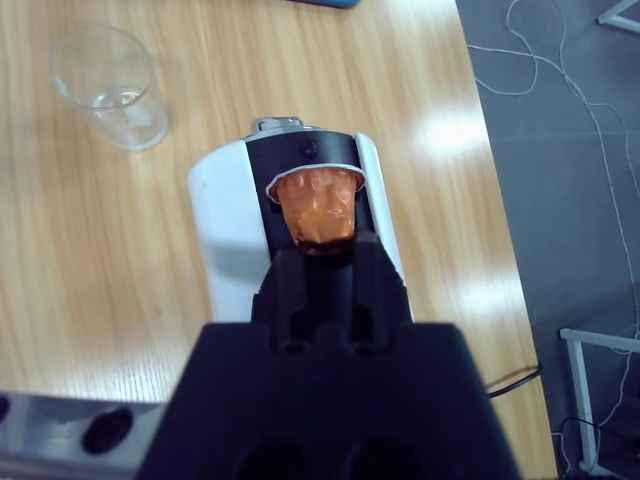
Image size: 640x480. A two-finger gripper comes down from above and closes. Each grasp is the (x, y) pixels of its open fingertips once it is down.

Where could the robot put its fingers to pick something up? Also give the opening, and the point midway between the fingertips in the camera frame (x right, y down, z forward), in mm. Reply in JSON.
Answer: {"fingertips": [[53, 99], [161, 62]], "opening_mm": 90, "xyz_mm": [-182, -146, 243]}

